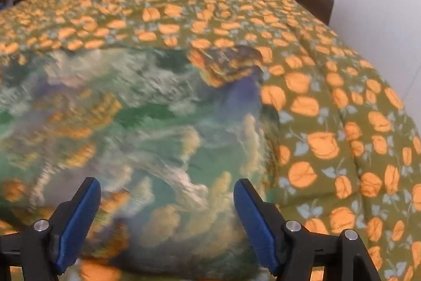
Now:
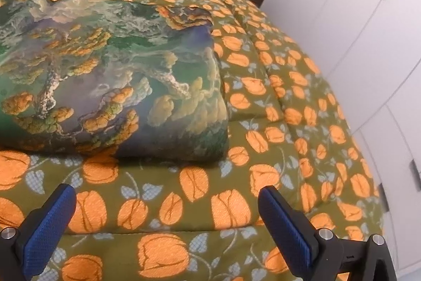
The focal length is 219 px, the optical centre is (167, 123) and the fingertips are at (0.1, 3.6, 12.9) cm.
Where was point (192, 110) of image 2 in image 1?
[206, 227]
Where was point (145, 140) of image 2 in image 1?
[138, 260]
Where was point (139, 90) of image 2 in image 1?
[134, 197]
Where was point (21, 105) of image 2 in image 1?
[14, 193]
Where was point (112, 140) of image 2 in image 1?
[99, 253]
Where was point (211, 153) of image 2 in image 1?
[233, 276]
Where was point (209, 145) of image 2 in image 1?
[229, 269]
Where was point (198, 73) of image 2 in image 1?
[225, 165]
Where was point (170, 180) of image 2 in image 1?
out of view
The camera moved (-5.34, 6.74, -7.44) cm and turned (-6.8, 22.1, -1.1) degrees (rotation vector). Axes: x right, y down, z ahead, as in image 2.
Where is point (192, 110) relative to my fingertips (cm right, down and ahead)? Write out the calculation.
Same point in image 1: (206, 227)
Lens distortion: too large to triangulate
Estimated depth ≈ 22.0 cm
Right of the camera = (x - centre x) * depth / focal length = (192 - 167) * 22.0 / 219 = 2.5 cm
Down from the camera = (y - centre y) * depth / focal length = (110 - 123) * 22.0 / 219 = -1.3 cm
Offset = (right, down, depth) - fingertips = (2.5, -1.3, 22.0) - (0.1, 3.6, 12.9) = (2.4, -4.9, 9.1) cm
Between the fingers? no
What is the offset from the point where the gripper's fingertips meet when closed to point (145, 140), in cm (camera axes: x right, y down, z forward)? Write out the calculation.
Same point in image 1: (138, 260)
Lens distortion: too large to triangulate
Estimated depth ≈ 20.5 cm
Right of the camera = (x - centre x) * depth / focal length = (145 - 167) * 20.5 / 219 = -2.1 cm
Down from the camera = (y - centre y) * depth / focal length = (140 - 123) * 20.5 / 219 = 1.6 cm
Offset = (right, down, depth) - fingertips = (-2.1, 1.6, 20.5) - (0.1, 3.6, 12.9) = (-2.2, -2.0, 7.6) cm
Between the fingers? no
